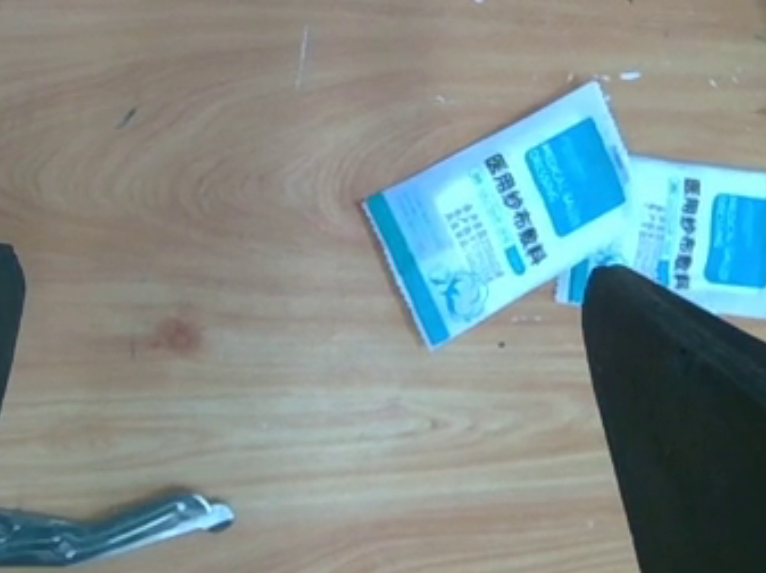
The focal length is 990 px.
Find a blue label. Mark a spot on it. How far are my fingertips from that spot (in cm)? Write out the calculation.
Where the fingertips would meet: pixel (296, 273), depth ~ 14.9 cm
Blue label: pixel (742, 244), depth ~ 39.1 cm
Ahead = object depth - fingertip depth = 39.1 - 14.9 = 24.2 cm
Right of the fingertips ~ 17.7 cm
Down from the fingertips ~ 1.9 cm
Total distance = sqrt(ahead**2 + right**2 + down**2) = sqrt(24.2**2 + 17.7**2 + 1.9**2) = 30.0 cm
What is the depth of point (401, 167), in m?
0.354
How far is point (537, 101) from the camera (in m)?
0.369
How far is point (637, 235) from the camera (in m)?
0.377
